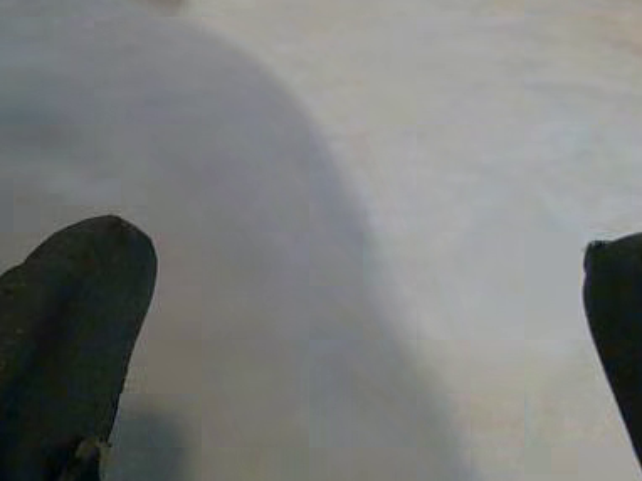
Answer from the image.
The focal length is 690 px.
the depth at point x=31, y=47? Reply in plain English.
Answer: Maybe 23.3 centimetres.
Does point x=493, y=412 appear closer to the camera than point x=323, y=46 in this picture?
Answer: yep
If you measured from the camera, would point x=488, y=412 or point x=360, y=91 be closer? Reply in plain English.
Answer: It looks like point x=488, y=412 is nearer.
Along the viewing direction, how far away is point x=273, y=465? Reply in plain English.
Answer: 14.1 centimetres from the camera.
Looking at this photo, what's the depth of point x=521, y=264? Reply in plain English.
Answer: Somewhere near 39.3 centimetres.
